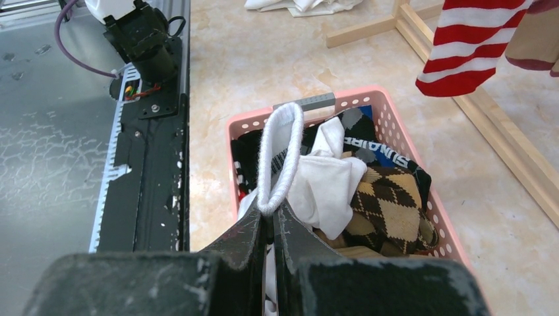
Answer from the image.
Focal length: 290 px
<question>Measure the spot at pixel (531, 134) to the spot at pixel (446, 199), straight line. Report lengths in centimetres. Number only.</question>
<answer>16.2</answer>
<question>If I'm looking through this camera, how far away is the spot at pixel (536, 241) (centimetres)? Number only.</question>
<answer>32.9</answer>
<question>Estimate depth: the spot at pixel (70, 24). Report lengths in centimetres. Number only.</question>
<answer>66.2</answer>
